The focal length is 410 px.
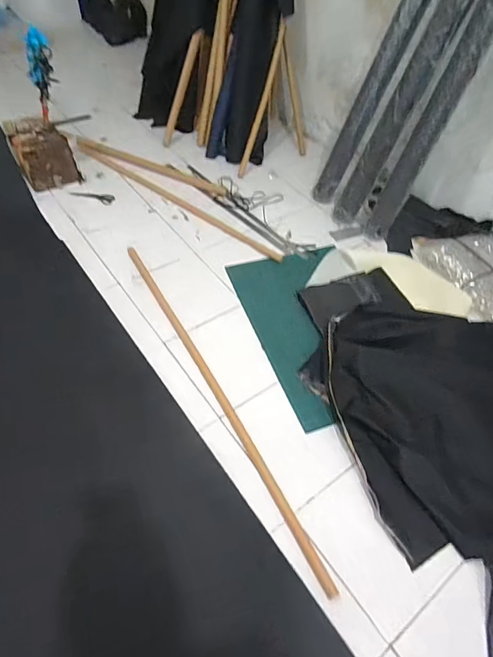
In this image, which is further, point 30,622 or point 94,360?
point 94,360

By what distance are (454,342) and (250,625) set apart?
47.80 inches

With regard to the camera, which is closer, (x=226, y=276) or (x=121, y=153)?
(x=226, y=276)

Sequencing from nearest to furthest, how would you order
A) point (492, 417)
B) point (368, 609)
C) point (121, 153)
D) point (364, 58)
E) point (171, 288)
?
point (368, 609) → point (492, 417) → point (171, 288) → point (364, 58) → point (121, 153)

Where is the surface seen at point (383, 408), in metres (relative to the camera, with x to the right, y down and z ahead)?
(0.482, 0.281, 1.444)

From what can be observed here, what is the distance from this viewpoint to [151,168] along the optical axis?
2388 mm

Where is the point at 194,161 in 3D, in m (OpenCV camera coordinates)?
(-0.318, -1.029, 2.526)

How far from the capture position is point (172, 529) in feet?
4.295

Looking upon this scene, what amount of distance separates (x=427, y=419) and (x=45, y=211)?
1.957 m

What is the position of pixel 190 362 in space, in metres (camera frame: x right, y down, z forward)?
(-0.216, 0.132, 1.583)

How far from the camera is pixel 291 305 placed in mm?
1784

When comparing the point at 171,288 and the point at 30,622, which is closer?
the point at 30,622

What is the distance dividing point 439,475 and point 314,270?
100.1 centimetres

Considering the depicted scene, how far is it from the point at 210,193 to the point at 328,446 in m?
1.497

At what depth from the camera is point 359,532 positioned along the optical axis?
49.47 inches

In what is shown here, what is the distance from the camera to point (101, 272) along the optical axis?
1832 mm

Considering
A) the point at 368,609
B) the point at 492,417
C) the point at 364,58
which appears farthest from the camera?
the point at 364,58

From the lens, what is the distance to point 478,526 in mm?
1250

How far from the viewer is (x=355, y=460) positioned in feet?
4.459

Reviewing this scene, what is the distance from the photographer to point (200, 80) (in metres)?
2.406

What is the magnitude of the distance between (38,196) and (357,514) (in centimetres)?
205.7

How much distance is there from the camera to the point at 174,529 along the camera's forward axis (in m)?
1.309

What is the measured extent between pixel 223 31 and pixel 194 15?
0.211 meters
